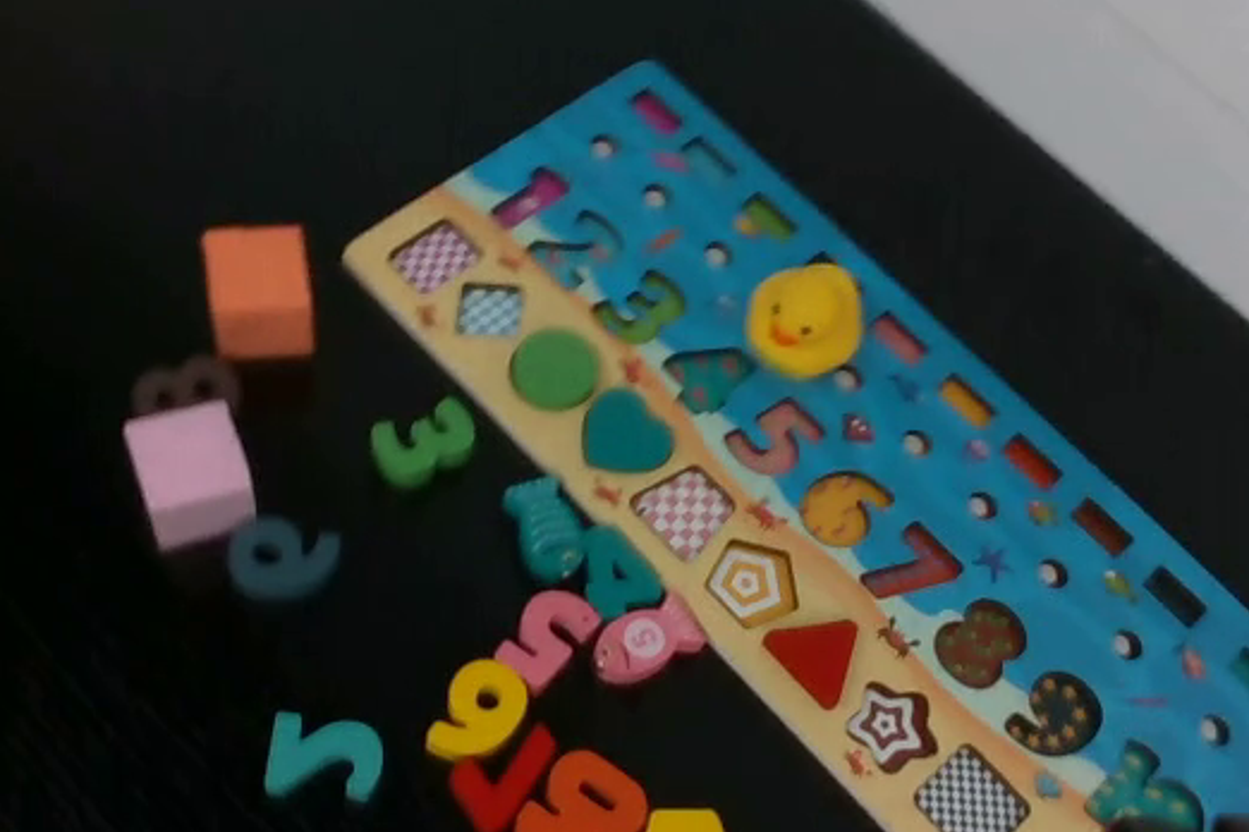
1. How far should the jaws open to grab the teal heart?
3.6 centimetres
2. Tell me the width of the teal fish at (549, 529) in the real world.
2.3 centimetres
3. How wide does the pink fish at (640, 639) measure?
2.5 centimetres
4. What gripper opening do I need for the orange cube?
3.8 centimetres
